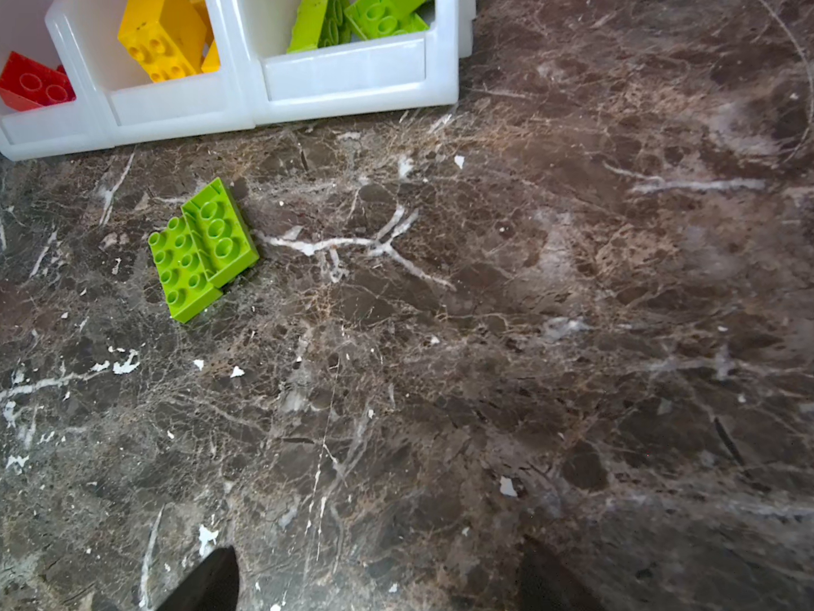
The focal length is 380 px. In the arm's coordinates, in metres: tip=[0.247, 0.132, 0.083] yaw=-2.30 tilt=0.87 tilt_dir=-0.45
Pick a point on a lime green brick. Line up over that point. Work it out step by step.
Lime green brick: pixel (370, 26)
Spot straight below the gripper: (426, 541)
Gap right in the picture ≈ -0.013 m
Gap up in the picture ≈ 0.264 m
Picture right, in the arm's axes = (cos(yaw), sin(yaw)) = (cos(-2.30), sin(-2.30)) = (-0.666, -0.746)
Picture up, in the arm's axes = (-sin(yaw), cos(yaw)) = (0.746, -0.666)
Move = gap right × picture right + gap up × picture up = -0.013 × (-0.666, -0.746) + 0.264 × (0.746, -0.666) = (0.206, -0.166) m
New position = tip + move = (0.247, 0.132) + (0.206, -0.166) = (0.453, -0.034) m
Length of the move = √(0.206² + (-0.166)²) = 0.265 m
Lined up before moving (within 0.02 m)? 0.265 ≥ 0.02, so no
